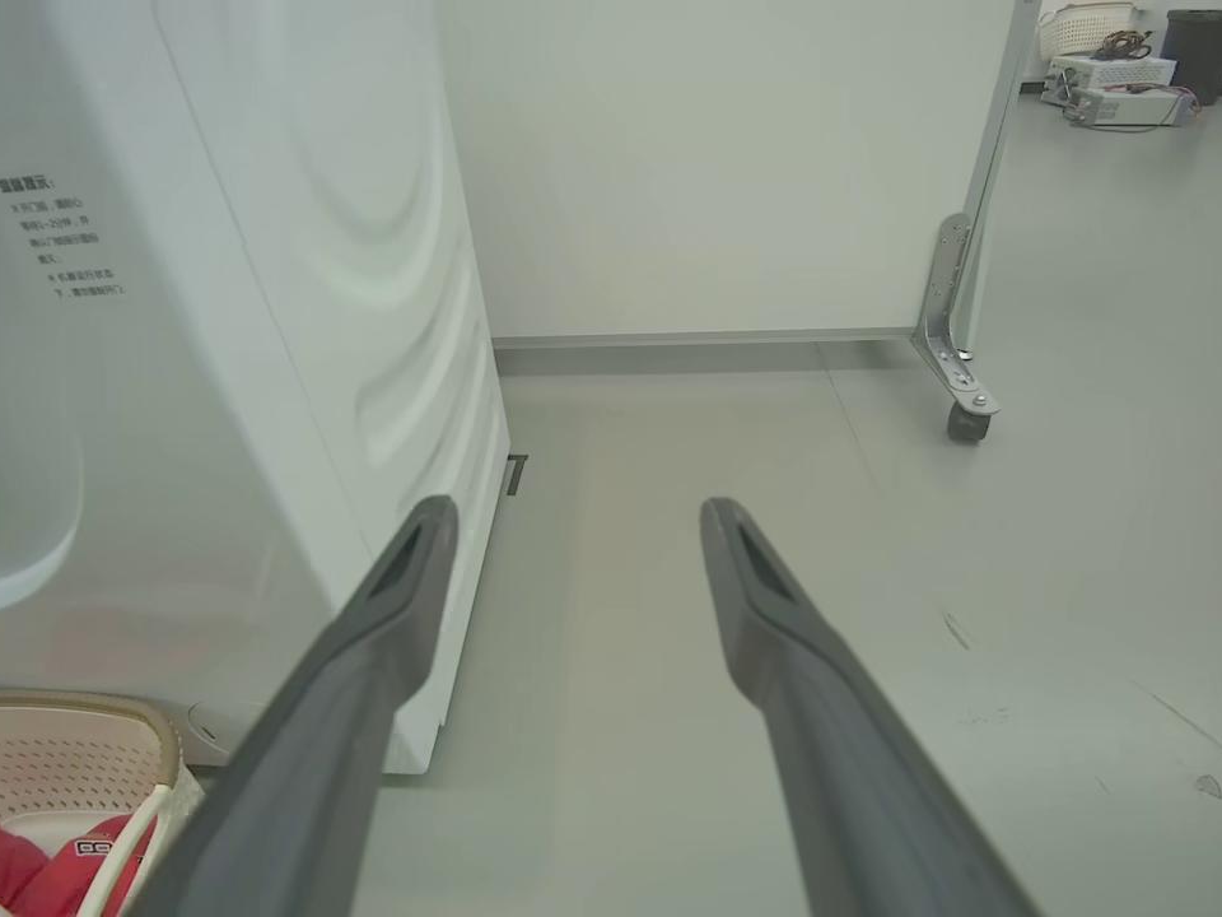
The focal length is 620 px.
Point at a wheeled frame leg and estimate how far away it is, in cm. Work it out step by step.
Location: (976, 405)
Opposite edges: (936, 243), (965, 441)
Size in pixels = sqrt((965 - 936)**2 + (441 - 243)**2) = 200 px
True size ~ 25.2 cm
Distance from the camera = focal length * true size / size in pixels = 620 * 25.2 / 200 = 78.1 cm
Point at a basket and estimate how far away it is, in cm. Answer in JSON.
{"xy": [31, 759], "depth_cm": 45.4}
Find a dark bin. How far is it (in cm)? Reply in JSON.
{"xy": [1208, 33], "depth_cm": 216.1}
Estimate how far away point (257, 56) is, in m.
0.277
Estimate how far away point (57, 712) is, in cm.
42.1
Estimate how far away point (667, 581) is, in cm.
64.2
